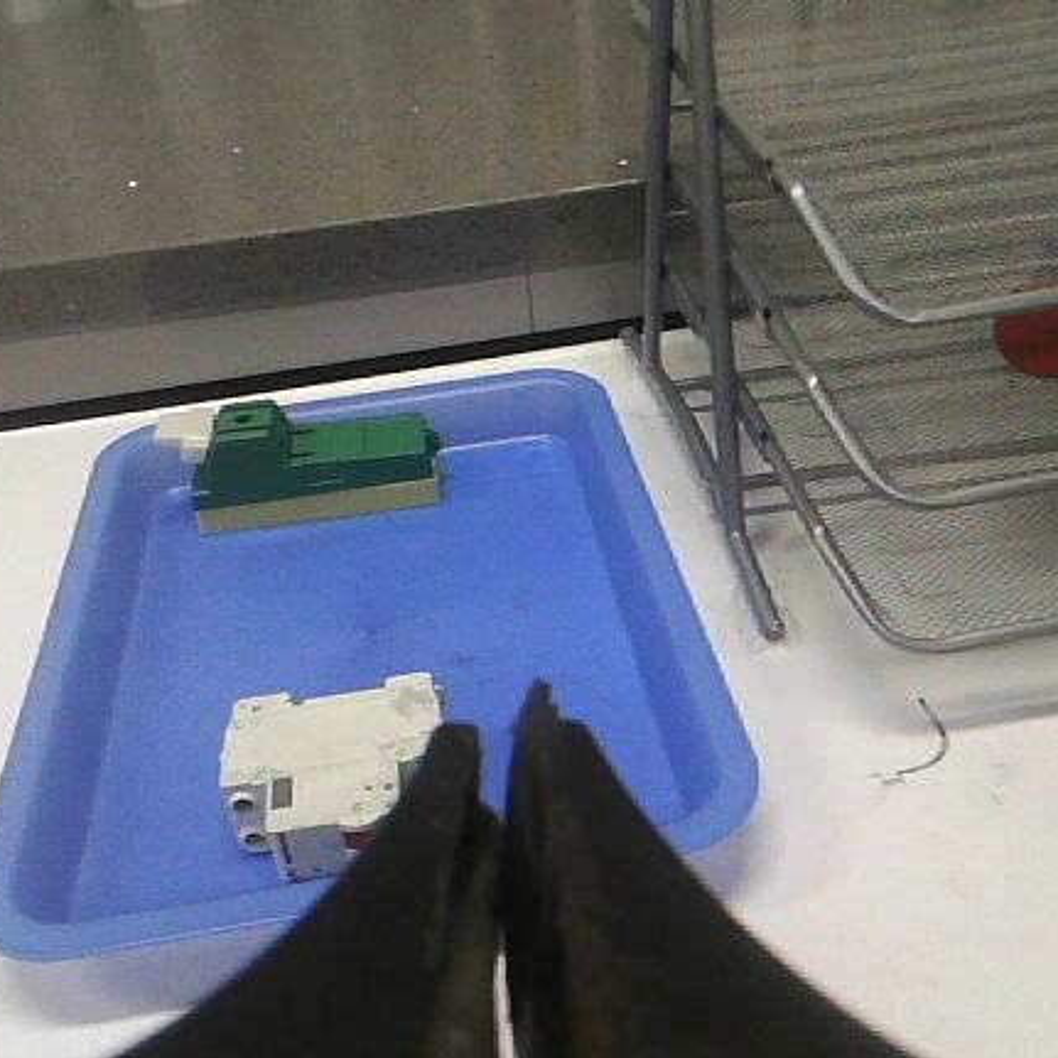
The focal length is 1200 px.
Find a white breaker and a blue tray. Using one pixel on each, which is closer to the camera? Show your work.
White breaker: at (312, 772), depth: about 40.5 cm
Blue tray: at (543, 575), depth: about 53.7 cm
Compare the depths: 40.5 < 53.7
Answer: white breaker
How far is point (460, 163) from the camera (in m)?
0.721
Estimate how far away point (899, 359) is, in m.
0.651
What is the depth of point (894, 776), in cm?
42.9
